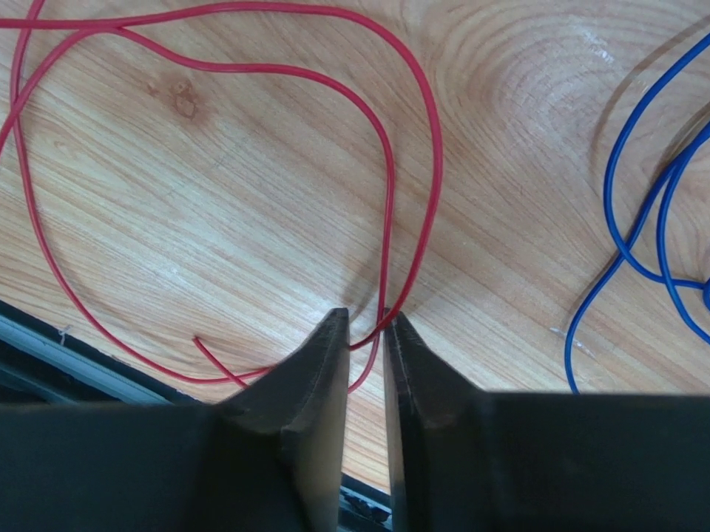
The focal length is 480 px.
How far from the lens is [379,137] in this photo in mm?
120

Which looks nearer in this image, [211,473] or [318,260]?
[211,473]

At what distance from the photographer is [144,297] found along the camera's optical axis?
0.554 ft

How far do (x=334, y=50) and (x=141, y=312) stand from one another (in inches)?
4.58

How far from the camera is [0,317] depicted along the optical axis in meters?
0.195

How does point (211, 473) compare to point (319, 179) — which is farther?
point (319, 179)

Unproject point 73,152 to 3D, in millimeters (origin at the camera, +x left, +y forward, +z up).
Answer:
(82, 139, 33)

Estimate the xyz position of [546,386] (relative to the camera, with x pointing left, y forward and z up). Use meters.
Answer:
(-0.065, 0.161, -0.041)

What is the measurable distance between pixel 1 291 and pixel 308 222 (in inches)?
4.99

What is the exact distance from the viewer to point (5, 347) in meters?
0.208

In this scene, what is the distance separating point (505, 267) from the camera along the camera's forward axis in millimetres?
137

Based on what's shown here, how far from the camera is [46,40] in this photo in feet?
0.397

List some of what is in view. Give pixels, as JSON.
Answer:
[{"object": "blue wire", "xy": [609, 177]}, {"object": "red wire", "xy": [438, 166]}]

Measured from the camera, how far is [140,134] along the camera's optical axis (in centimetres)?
13.2

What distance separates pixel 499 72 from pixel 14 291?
182mm

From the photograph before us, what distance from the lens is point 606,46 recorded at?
10.1 centimetres

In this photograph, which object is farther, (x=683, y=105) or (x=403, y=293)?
(x=403, y=293)

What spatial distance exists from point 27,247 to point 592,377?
0.196m
